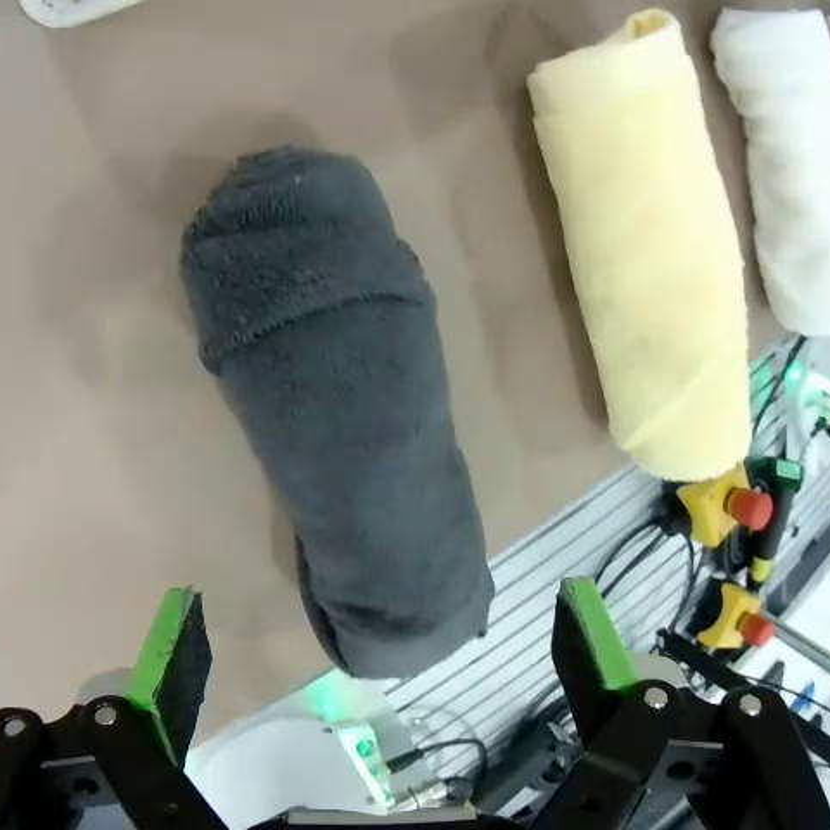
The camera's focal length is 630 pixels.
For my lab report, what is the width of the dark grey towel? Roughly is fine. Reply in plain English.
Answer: The estimated width of the dark grey towel is 7 centimetres.
